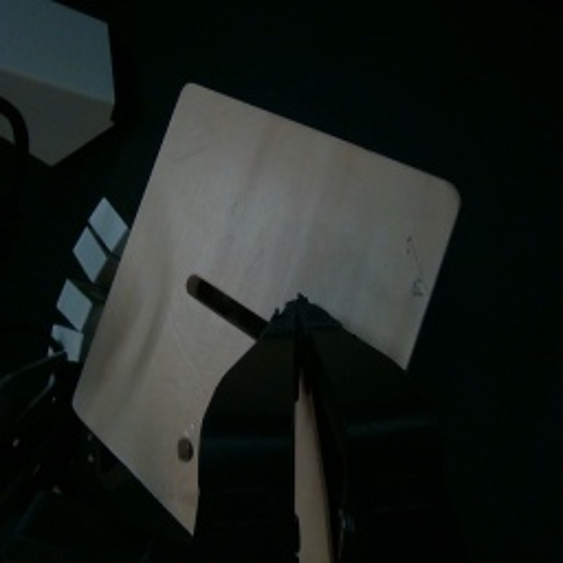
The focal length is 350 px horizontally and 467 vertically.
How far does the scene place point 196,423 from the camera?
0.605 ft

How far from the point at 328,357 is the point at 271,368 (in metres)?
0.016

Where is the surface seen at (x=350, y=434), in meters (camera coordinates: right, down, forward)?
(0.015, 0.024, 0.072)

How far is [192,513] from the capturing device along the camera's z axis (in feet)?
0.588

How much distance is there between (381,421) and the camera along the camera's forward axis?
0.073 m

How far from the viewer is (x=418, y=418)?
7.2 centimetres

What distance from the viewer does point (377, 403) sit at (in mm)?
76

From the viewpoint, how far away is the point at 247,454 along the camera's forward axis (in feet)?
0.233

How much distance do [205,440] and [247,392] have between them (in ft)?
0.046

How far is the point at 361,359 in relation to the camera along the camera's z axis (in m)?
0.094

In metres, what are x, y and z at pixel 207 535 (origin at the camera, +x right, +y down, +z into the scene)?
(-0.014, 0.036, 0.066)

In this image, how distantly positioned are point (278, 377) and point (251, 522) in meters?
0.028

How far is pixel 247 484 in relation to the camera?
7.1cm

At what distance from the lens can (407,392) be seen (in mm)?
79

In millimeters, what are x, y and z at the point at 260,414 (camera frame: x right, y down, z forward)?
(-4, 22, 75)
